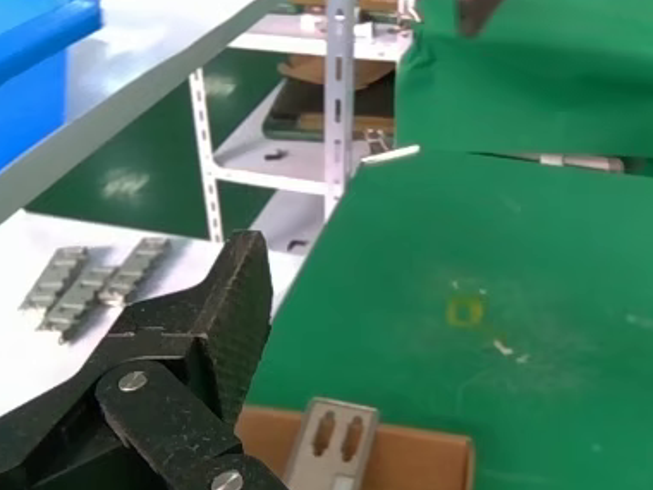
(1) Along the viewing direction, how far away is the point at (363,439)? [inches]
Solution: Approximately 19.5 in.
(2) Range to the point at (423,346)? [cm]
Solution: 63.1 cm from the camera.
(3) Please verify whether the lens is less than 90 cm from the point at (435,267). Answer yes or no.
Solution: Yes
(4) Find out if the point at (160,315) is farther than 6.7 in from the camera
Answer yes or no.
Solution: No
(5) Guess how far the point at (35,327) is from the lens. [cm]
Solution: Somewhere near 83.9 cm.
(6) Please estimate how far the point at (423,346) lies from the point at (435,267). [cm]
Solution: roughly 10.8 cm
